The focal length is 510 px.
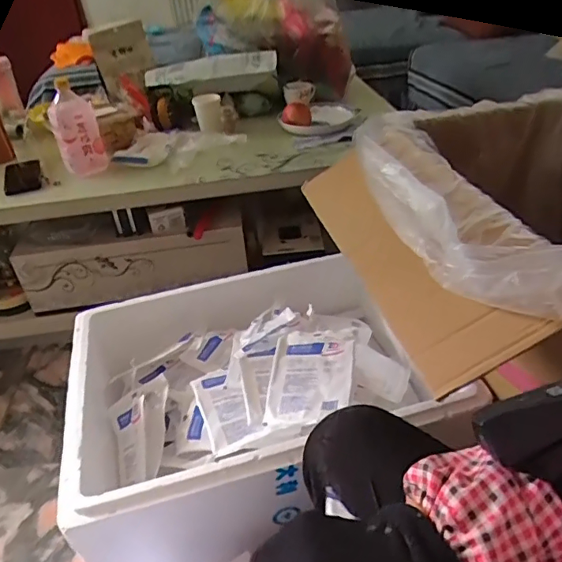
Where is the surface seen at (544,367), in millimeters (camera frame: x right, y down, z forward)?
(293, 96, 563)

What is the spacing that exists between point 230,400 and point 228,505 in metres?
0.159

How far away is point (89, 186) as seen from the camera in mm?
1133

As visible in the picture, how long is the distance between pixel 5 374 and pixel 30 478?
1.154 ft

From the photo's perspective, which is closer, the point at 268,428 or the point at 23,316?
the point at 268,428

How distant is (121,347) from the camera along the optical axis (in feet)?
3.110

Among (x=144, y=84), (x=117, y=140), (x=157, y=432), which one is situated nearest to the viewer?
(x=157, y=432)

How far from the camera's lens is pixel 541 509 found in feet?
0.998

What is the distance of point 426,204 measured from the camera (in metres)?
0.641

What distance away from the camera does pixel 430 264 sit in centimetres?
58.4

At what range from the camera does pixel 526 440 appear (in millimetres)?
308

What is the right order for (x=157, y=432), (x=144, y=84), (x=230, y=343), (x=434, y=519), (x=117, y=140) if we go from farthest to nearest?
(x=144, y=84)
(x=117, y=140)
(x=230, y=343)
(x=157, y=432)
(x=434, y=519)

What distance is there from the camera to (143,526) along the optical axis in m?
0.632

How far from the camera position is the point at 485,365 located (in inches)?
20.02

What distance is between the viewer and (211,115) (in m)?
1.202

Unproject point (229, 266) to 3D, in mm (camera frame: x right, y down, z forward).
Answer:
(-122, -35, 1196)

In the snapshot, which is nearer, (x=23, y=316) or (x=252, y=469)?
(x=252, y=469)

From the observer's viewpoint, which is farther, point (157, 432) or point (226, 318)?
point (226, 318)

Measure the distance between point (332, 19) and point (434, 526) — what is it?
1241 millimetres

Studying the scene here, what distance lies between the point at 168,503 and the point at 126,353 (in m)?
0.383

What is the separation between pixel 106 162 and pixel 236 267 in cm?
37.0

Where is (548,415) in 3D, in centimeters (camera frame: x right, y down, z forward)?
(16.2, 8.2, 30.7)

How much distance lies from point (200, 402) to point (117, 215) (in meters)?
0.530
